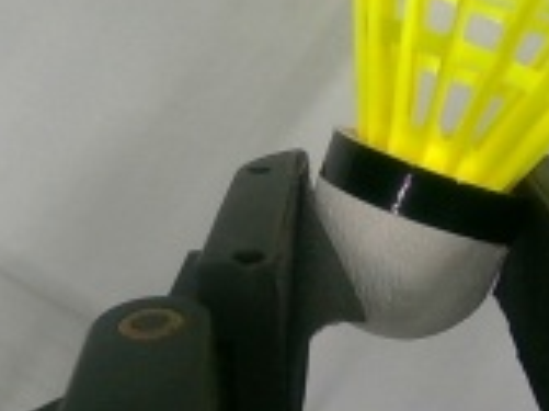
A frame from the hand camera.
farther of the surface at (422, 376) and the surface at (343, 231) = the surface at (422, 376)
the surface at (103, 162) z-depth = 16.3 centimetres
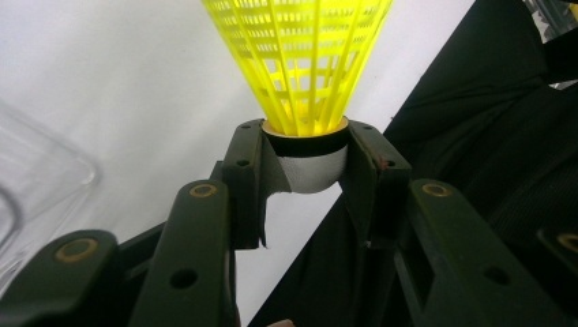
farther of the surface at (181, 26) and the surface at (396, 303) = the surface at (396, 303)
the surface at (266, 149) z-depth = 10.1 centimetres
